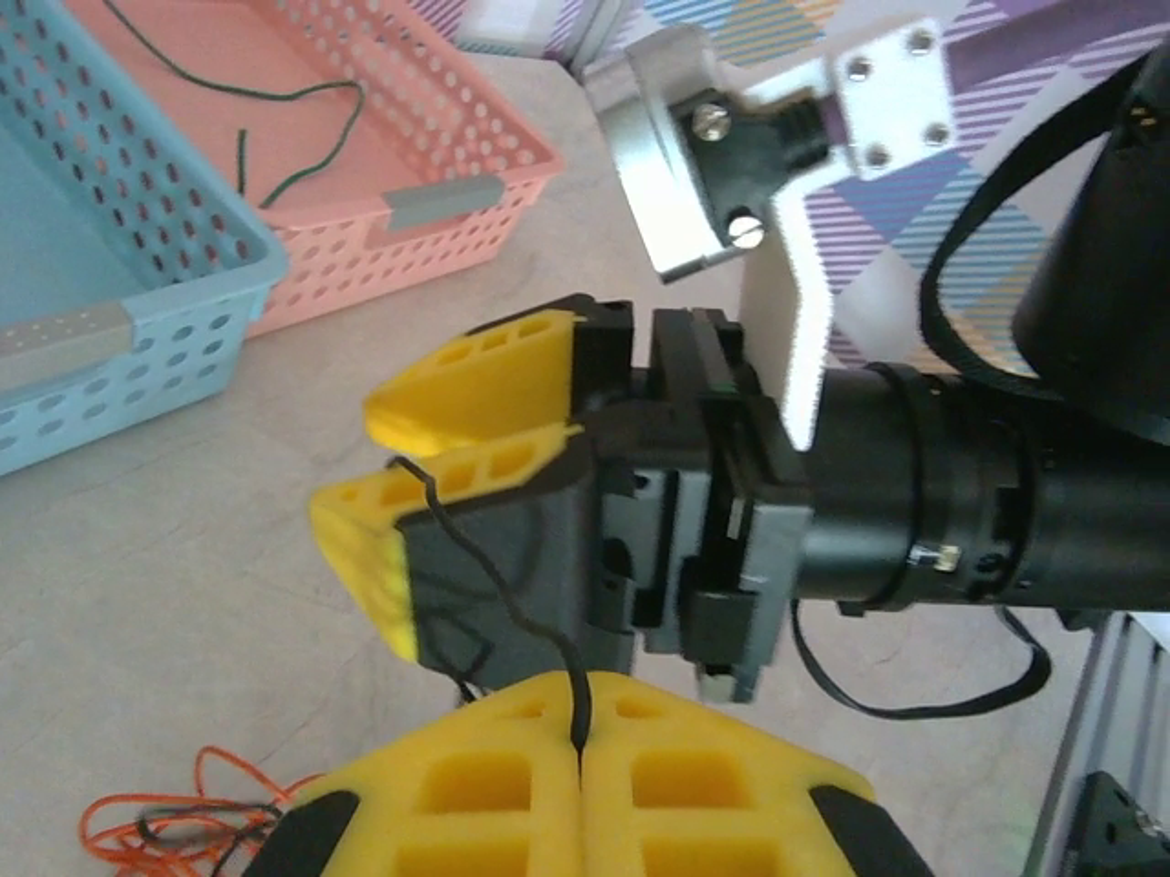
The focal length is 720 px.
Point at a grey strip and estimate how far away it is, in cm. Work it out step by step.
Location: (46, 348)
Endpoints: (56, 316), (69, 371)
Size in the image = √((69 - 56)² + (371 - 316)²) = 57 px
Actual size ≈ 1.6 cm
Depth = focal length · actual size / size in the image = 720 · 1.6 / 57 = 20.2 cm
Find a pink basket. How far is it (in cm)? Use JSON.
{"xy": [408, 159], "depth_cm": 47.7}
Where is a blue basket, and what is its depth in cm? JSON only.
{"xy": [139, 269], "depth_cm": 31.9}
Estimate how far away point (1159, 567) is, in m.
0.149
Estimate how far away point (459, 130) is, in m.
0.449
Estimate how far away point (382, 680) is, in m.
0.274
